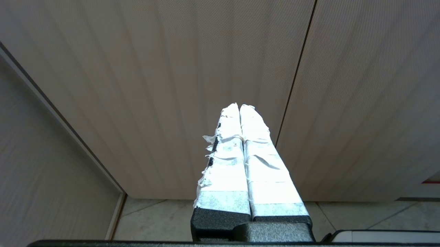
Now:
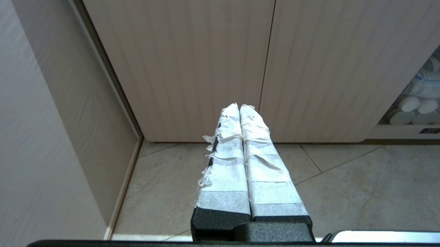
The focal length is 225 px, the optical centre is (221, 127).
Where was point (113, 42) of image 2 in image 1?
[70, 107]
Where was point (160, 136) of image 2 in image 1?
[146, 194]
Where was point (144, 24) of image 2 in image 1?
[109, 88]
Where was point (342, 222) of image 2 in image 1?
out of view
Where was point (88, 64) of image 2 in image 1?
[40, 132]
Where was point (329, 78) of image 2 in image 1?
[363, 145]
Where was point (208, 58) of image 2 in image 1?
[201, 125]
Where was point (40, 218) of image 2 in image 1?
out of view
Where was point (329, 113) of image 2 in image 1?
[357, 177]
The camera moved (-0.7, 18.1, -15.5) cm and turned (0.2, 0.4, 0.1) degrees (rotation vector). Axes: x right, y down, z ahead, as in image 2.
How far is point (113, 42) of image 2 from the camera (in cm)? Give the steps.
In image 1: (70, 107)
Lens distortion: small
With the camera's turn undone = (70, 107) rotated by (-0.2, -0.4, -0.1) degrees = (68, 108)
Parallax in y = 108 - 42 = 66 px
Pixels from centre = 108 - 127 = -19 px
Depth = (focal length · move down - pixels from centre · move ahead) / parallax = (225 · 18.1 - (-19) · (-15.5)) / 66 = (4072.5 - 294.5) / 66 = 3778 / 66 = 57.2 cm
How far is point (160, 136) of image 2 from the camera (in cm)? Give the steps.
In image 1: (146, 194)
Lens distortion: small
With the camera's turn undone = (146, 194) rotated by (-0.2, -0.4, -0.1) degrees = (144, 195)
Parallax in y = 195 - 136 = 59 px
Pixels from centre = 195 - 127 = 68 px
Depth = (focal length · move down - pixels from centre · move ahead) / parallax = (225 · 18.1 - 68 · (-15.5)) / 59 = (4072.5 - (-1054)) / 59 = 5126.5 / 59 = 86.9 cm
